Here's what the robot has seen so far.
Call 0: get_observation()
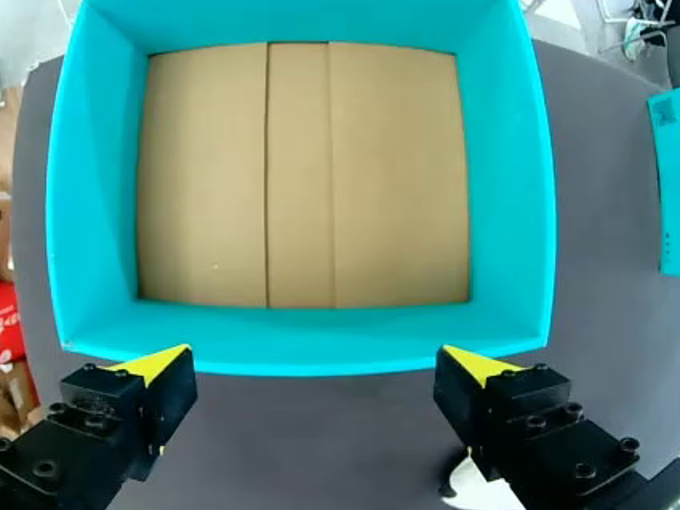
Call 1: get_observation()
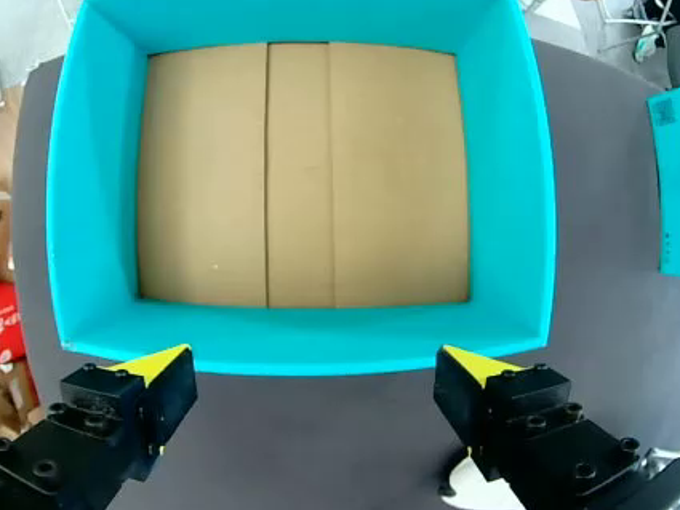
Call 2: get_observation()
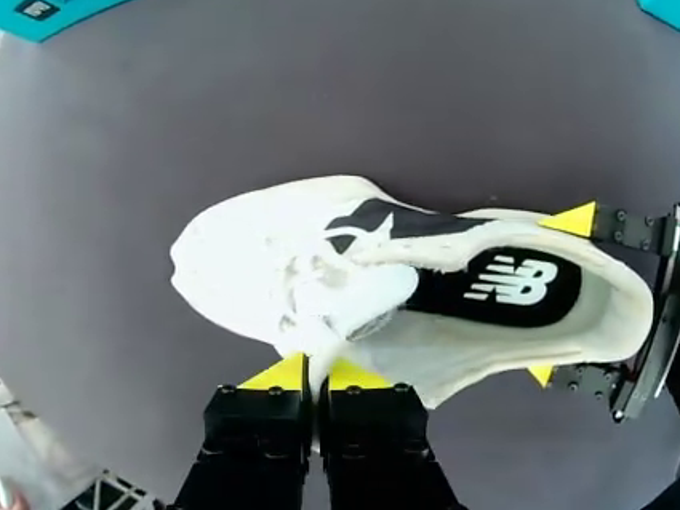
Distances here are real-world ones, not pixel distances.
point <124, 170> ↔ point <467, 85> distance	0.31 m
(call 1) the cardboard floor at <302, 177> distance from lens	0.33 m
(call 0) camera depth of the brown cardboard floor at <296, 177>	0.32 m
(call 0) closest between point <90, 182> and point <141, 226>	Point <90, 182>
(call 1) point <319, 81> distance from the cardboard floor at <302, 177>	0.10 m
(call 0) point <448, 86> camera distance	0.33 m
